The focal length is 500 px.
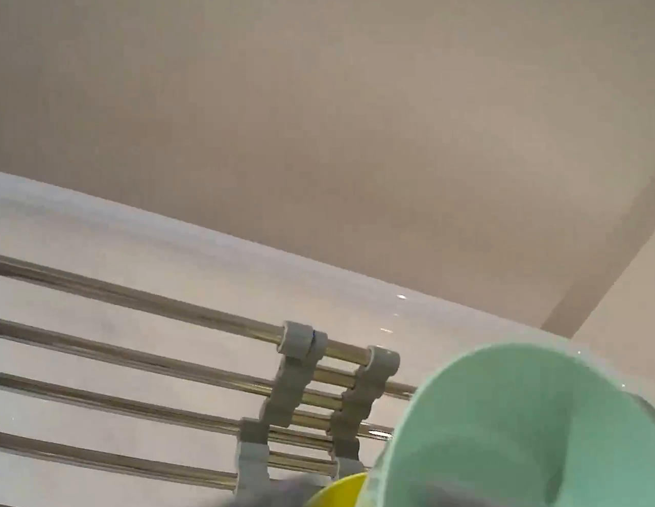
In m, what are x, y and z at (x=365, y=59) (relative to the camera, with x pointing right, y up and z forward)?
(0.059, 0.315, 0.830)

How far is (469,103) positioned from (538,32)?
6.44 inches

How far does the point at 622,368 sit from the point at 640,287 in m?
0.197

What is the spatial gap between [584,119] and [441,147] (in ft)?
0.949

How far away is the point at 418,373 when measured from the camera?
247 millimetres

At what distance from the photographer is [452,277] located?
1.083 m

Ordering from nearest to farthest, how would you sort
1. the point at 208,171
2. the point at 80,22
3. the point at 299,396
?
the point at 299,396 < the point at 80,22 < the point at 208,171

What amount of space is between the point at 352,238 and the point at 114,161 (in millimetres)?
445

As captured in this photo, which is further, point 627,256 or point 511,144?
point 627,256

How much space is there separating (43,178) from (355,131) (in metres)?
0.534

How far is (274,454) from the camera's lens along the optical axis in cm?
22.9

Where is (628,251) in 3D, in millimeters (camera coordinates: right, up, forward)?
(712, 20, 1111)

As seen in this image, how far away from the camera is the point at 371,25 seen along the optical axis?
0.803 meters

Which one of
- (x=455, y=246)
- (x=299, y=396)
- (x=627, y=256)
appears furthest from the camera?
(x=627, y=256)

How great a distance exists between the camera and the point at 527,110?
35.74 inches

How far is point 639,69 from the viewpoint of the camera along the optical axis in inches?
35.08

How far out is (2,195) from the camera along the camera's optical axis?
0.679 ft

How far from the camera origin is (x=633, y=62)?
0.881m

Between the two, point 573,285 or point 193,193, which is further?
point 573,285

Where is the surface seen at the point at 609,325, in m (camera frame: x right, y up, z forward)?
(0.694, -0.163, 1.141)

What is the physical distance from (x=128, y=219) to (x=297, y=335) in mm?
91

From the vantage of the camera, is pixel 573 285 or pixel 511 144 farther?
pixel 573 285

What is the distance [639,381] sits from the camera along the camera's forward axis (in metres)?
0.904
